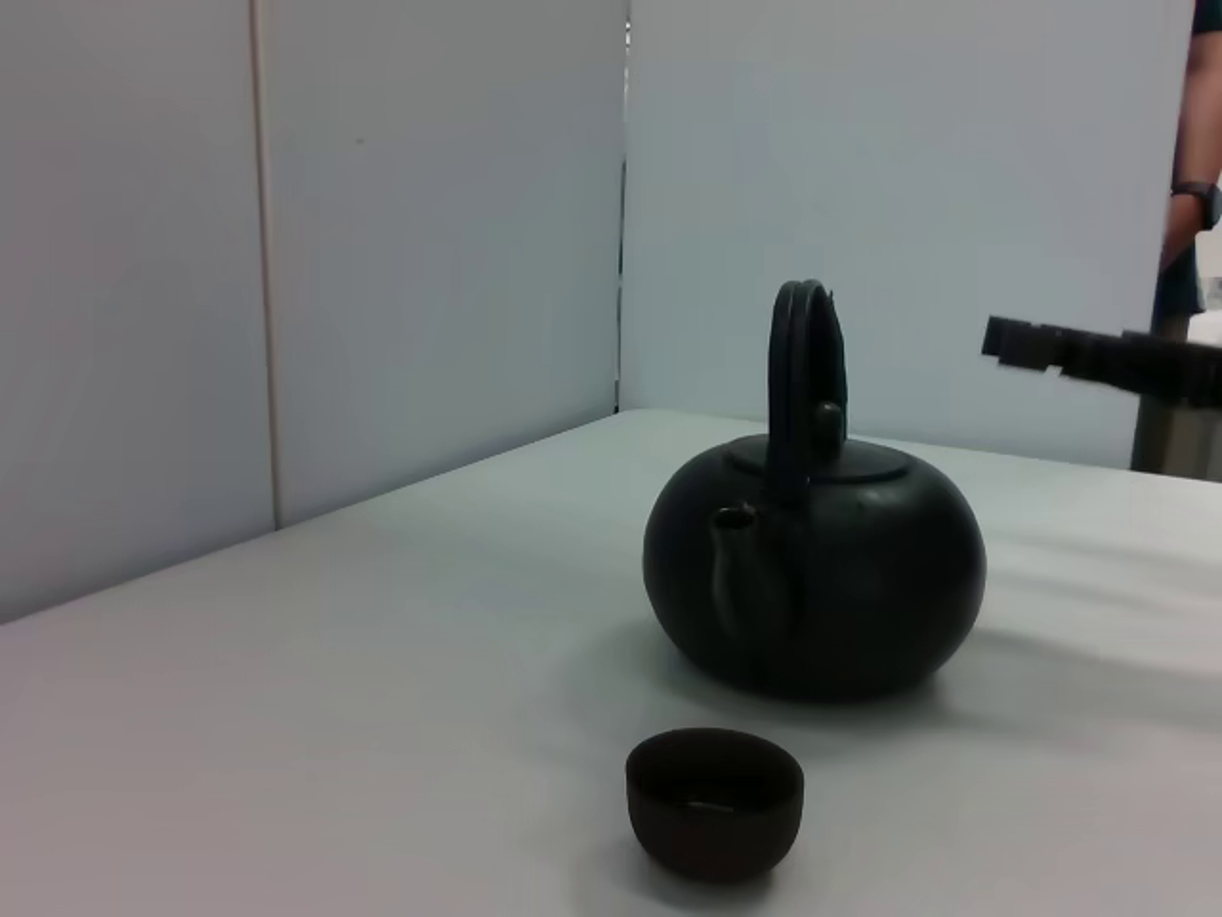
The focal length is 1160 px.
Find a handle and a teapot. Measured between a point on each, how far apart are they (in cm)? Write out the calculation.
Handle: at (808, 390), depth: about 42.5 cm
Teapot: at (816, 554), depth: about 41.2 cm
Gap across the image: about 5.9 cm
Depth gap = 42.5 - 41.2 = 1.3 cm
Total distance = sqrt(gap across the image^2 + depth gap^2) = sqrt(5.9^2 + 1.3^2) = 6.0 cm
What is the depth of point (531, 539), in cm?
64.5
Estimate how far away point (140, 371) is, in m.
0.560
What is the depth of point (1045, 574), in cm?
59.8
